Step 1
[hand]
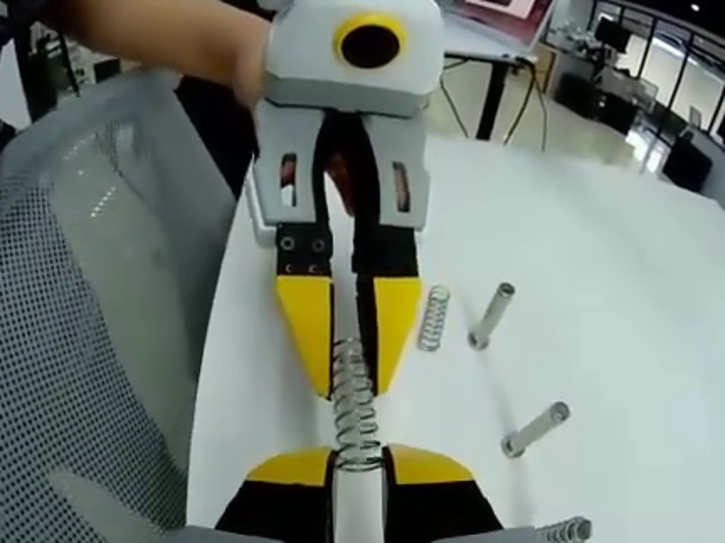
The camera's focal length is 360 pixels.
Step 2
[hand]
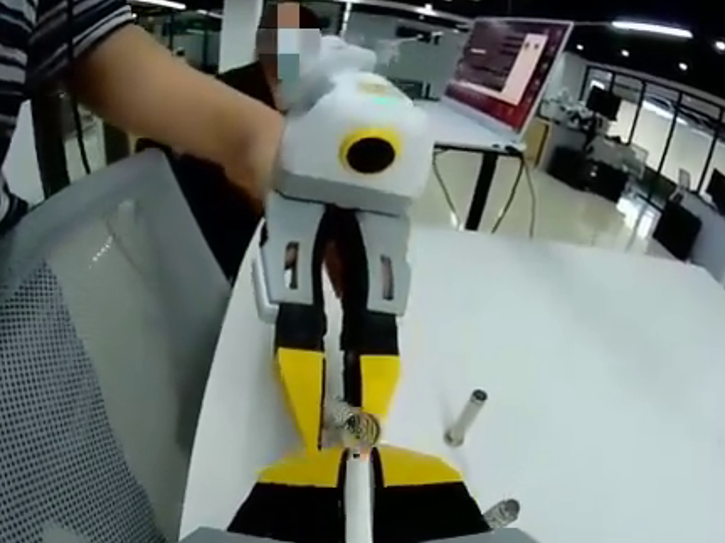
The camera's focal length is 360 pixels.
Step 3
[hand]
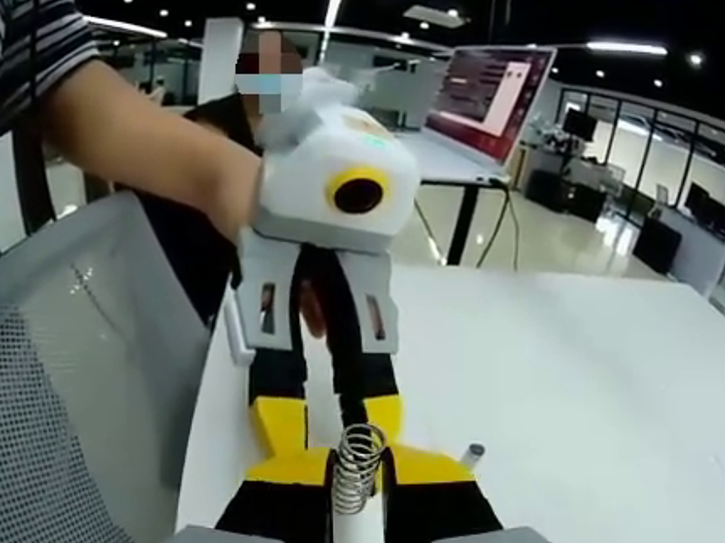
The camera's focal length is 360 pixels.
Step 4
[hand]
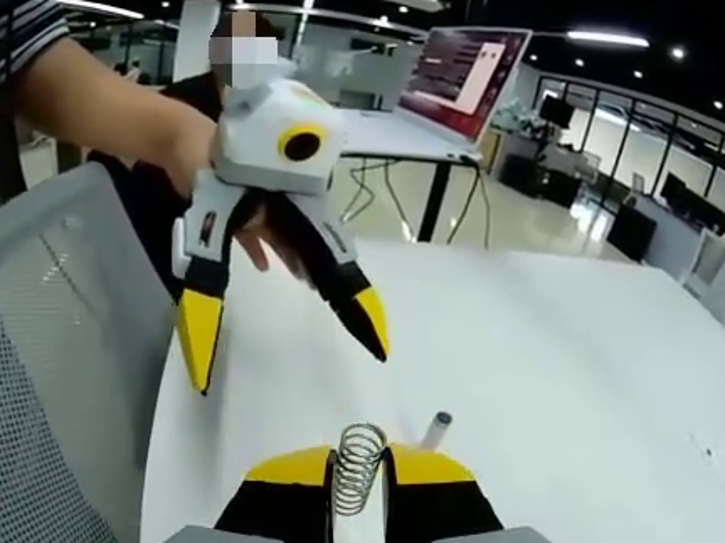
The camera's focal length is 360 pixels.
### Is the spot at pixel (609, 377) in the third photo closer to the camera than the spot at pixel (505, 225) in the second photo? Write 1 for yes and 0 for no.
1

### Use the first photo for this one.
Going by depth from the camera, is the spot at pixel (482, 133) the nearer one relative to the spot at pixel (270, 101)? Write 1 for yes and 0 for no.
0

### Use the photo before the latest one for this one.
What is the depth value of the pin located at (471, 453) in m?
0.197 m

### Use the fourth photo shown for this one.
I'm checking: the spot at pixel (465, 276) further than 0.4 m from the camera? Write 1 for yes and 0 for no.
1

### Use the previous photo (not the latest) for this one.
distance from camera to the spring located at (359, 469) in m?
0.112 m

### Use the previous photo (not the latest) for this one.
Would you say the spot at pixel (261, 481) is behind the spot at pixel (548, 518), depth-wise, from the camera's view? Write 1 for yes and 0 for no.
0

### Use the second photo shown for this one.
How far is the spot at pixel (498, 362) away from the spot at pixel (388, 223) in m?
0.214 m

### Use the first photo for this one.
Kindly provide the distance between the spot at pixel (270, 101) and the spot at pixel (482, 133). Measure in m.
0.736 m

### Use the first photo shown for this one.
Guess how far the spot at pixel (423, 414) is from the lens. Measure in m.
0.209 m

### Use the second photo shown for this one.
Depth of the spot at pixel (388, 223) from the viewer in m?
0.197 m

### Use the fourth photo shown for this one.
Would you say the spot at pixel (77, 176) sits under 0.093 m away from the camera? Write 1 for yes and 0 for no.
0

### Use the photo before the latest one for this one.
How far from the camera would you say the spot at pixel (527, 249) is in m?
2.840 m

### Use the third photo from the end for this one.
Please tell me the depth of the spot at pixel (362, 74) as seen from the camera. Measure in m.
0.158 m

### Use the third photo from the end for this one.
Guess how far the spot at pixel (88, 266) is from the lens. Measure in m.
0.201 m

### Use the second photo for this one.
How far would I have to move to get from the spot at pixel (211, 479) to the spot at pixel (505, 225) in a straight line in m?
2.695 m

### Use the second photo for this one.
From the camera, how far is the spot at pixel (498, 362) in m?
0.330 m

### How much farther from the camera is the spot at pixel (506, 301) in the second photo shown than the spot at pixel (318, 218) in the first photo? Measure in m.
0.276 m

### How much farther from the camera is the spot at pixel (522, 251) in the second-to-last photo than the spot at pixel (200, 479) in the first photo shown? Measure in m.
2.628 m

